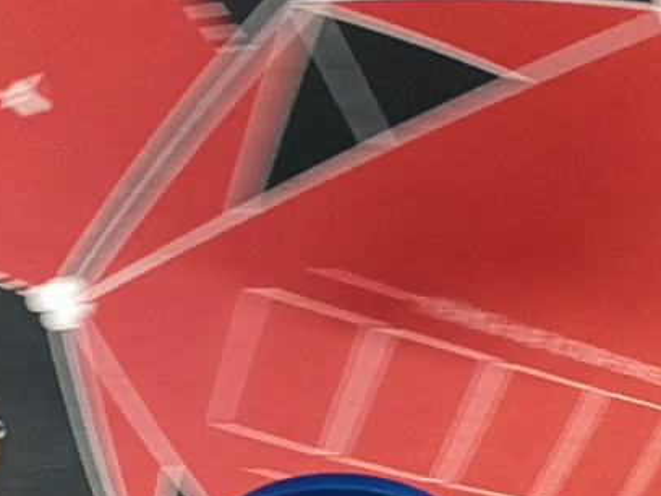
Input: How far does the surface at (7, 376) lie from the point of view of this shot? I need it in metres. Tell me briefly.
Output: Seen from the camera, the surface at (7, 376) lies at a depth of 0.156m.
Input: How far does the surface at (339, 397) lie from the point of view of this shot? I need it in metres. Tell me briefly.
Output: Seen from the camera, the surface at (339, 397) lies at a depth of 0.157m.
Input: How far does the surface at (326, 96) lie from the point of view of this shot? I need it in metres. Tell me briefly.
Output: Seen from the camera, the surface at (326, 96) lies at a depth of 0.140m.
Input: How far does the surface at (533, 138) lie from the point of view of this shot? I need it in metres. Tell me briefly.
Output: Seen from the camera, the surface at (533, 138) lies at a depth of 0.142m.
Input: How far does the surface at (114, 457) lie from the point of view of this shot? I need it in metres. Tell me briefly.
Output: Seen from the camera, the surface at (114, 457) lies at a depth of 0.161m.
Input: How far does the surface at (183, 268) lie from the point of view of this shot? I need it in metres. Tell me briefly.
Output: Seen from the camera, the surface at (183, 268) lies at a depth of 0.149m.
